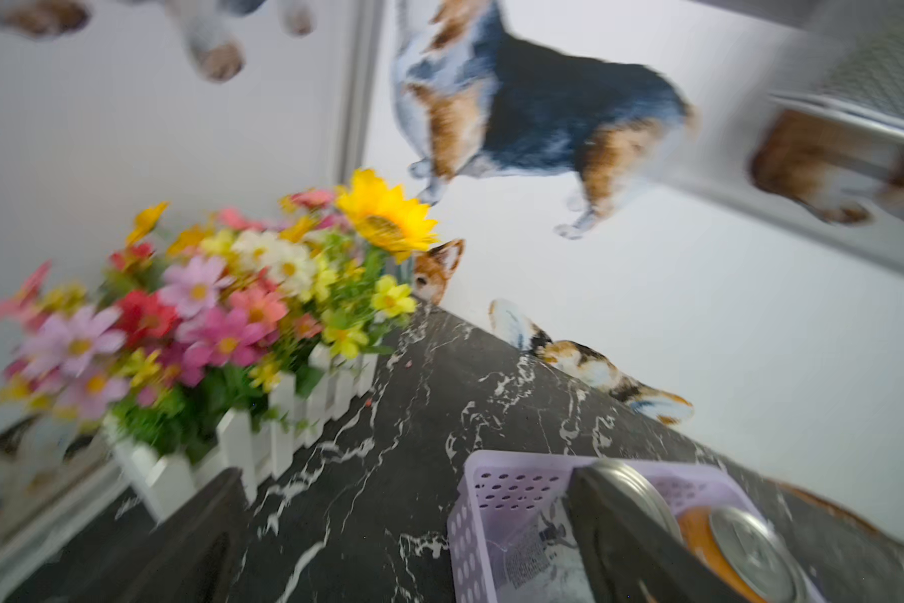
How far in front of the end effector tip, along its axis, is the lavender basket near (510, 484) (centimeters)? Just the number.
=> 12
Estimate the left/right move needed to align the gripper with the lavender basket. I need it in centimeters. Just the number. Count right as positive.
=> 8
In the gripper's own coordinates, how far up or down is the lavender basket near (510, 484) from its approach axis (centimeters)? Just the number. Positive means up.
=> -17
